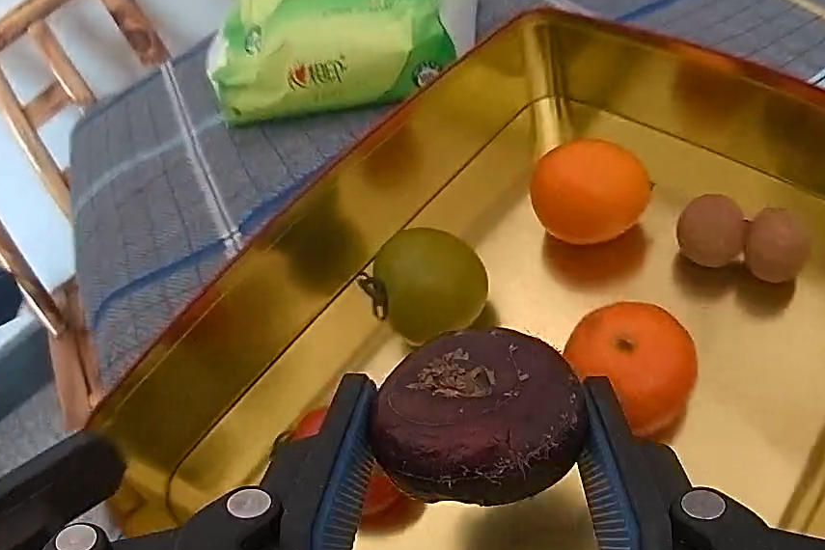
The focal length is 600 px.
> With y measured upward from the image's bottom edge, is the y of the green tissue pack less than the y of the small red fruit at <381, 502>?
no
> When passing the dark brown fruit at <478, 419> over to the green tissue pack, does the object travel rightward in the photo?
no
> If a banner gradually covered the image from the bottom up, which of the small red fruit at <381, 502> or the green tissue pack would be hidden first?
the small red fruit
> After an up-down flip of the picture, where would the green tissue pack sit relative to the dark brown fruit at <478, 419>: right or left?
left
